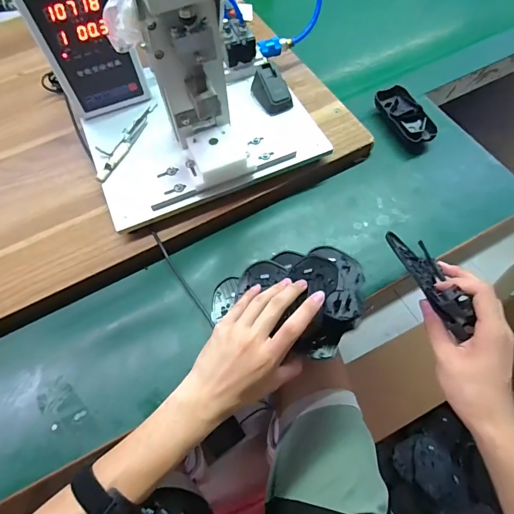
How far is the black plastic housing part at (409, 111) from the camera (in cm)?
56.6
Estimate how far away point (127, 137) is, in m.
0.518
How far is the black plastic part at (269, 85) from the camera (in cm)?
53.5
